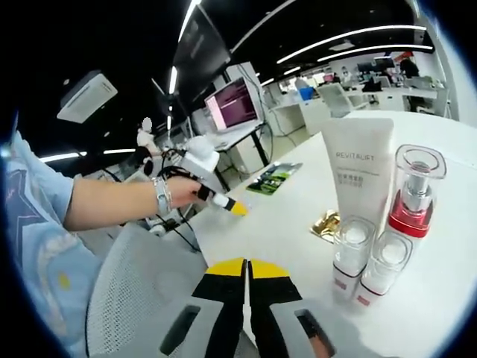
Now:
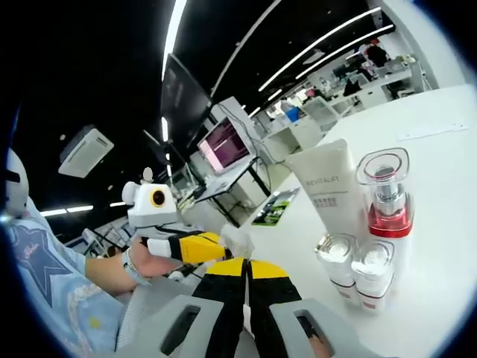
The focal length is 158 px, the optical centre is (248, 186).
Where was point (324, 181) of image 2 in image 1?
[357, 156]
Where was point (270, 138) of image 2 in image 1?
[278, 110]
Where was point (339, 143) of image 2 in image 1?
[386, 122]
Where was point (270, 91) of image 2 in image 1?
[288, 66]
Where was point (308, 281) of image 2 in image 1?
[299, 261]
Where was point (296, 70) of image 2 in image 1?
[320, 53]
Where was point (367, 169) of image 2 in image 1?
[406, 157]
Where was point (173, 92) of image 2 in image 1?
[192, 42]
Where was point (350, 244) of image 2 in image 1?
[370, 231]
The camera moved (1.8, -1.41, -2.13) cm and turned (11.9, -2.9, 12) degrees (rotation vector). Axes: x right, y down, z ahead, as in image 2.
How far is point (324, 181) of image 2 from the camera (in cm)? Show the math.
Same point in image 1: (357, 156)
Lens distortion: too large to triangulate
Depth by eye ≈ 11.2 cm
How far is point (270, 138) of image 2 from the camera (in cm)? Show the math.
Same point in image 1: (278, 110)
Lens distortion: too large to triangulate
Depth by eye ≈ 333.0 cm
